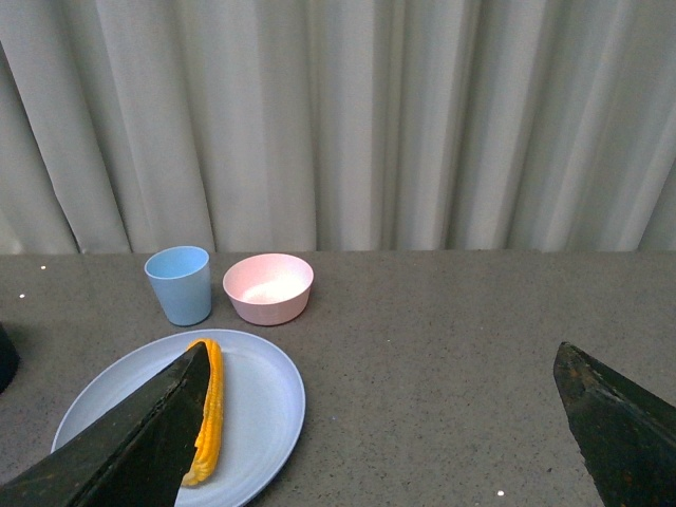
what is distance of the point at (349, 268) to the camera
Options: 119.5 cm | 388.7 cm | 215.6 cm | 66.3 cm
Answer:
66.3 cm
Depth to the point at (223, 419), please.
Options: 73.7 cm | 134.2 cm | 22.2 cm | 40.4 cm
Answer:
40.4 cm
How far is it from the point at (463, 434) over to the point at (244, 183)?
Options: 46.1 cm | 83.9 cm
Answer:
46.1 cm
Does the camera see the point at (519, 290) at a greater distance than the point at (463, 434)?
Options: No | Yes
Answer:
Yes
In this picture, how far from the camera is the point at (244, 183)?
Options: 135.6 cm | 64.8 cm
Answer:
64.8 cm
